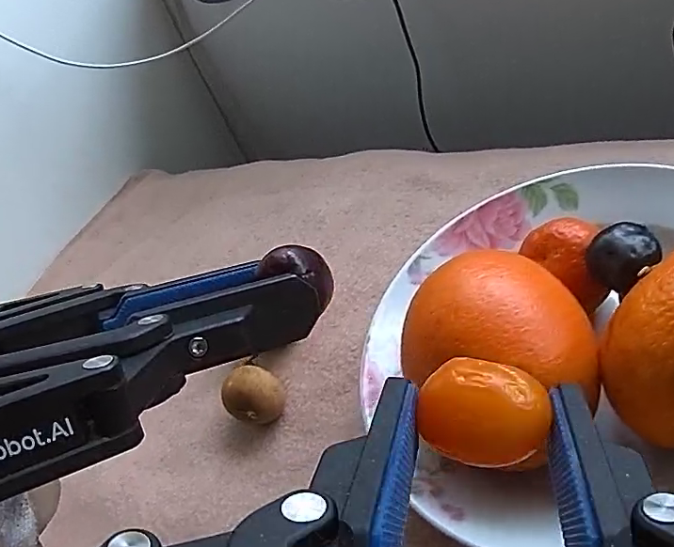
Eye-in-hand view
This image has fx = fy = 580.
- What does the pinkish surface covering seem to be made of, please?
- It seems to be made of a soft fabric.
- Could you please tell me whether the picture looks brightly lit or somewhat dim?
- The scene is somewhat dim, with soft light and muted shadows.
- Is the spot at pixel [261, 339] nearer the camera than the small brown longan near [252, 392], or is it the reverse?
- the spot at pixel [261, 339]
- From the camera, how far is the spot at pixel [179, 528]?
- 0.24 m
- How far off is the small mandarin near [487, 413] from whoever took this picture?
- 0.11 m
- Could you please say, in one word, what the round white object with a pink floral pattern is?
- Plate
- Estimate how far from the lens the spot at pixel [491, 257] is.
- 0.18 m
